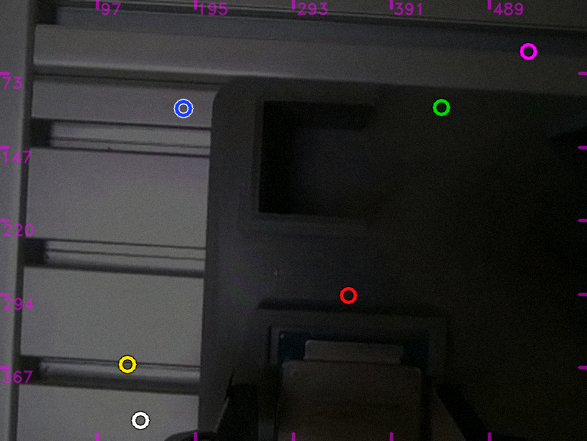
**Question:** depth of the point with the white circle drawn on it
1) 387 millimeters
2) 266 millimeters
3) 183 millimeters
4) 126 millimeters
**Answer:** 3

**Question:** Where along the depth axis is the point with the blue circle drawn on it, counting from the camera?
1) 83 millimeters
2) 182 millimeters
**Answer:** 2

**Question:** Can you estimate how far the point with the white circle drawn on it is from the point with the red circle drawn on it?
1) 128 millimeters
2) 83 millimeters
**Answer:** 2

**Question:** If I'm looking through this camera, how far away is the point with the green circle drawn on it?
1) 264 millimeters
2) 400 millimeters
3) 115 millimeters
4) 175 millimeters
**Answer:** 4

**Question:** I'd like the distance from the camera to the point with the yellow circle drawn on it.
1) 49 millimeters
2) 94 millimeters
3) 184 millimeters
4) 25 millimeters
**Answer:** 3

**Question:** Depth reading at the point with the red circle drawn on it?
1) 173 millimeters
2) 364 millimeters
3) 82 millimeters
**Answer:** 1

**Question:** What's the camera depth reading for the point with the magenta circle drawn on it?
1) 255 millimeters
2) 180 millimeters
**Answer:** 2

